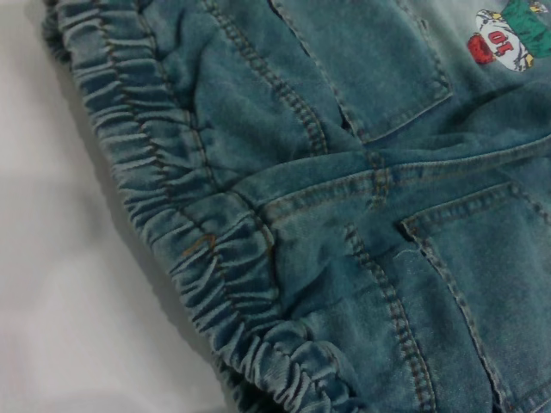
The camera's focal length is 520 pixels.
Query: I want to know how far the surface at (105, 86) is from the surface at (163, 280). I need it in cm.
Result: 10.0 centimeters
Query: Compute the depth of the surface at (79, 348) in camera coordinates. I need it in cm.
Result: 23.6 centimeters
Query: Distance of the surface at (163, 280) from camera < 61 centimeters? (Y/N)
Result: Y
